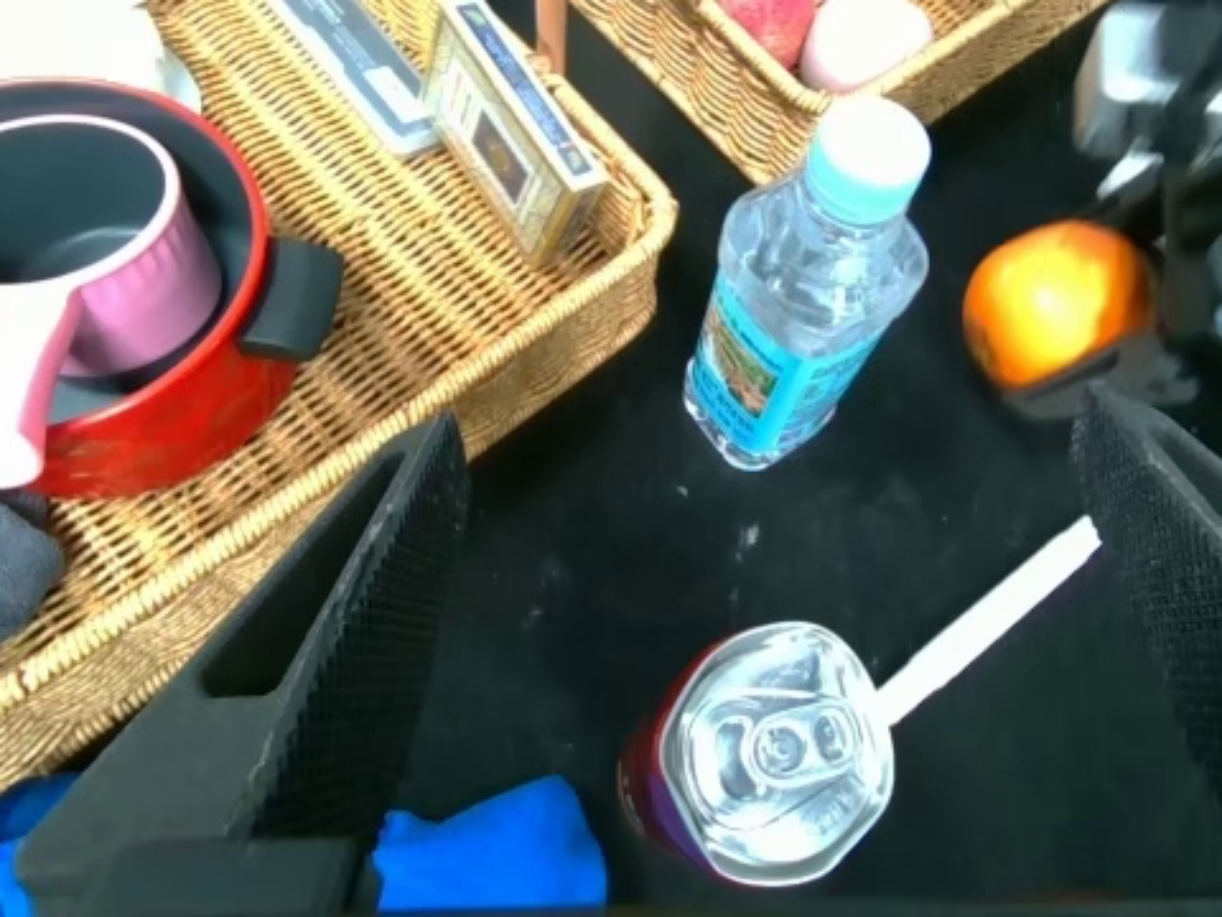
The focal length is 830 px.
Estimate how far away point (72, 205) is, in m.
0.317
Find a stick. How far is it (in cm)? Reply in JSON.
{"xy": [940, 661], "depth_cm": 33.7}
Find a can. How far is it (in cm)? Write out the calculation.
Location: (754, 773)
Edges: (680, 680), (856, 843)
Apparent size = √((856 − 680)² + (843 − 680)²) = 240 px
True size ≈ 5.1 cm
Depth = focal length × true size / apparent size = 830 × 5.1 / 240 = 17.6 cm
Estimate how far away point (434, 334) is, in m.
0.358
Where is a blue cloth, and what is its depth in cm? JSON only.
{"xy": [510, 854], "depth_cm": 25.4}
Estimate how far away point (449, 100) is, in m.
0.356
